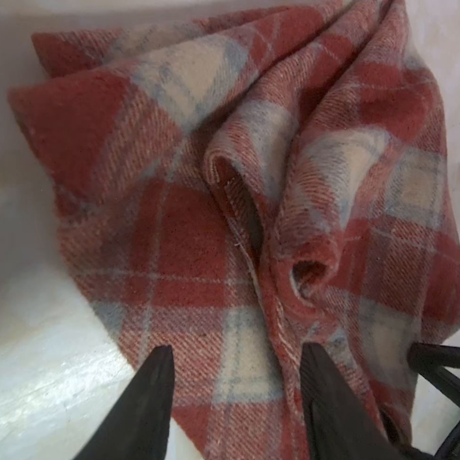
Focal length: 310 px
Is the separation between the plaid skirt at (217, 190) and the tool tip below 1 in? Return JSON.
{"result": false}
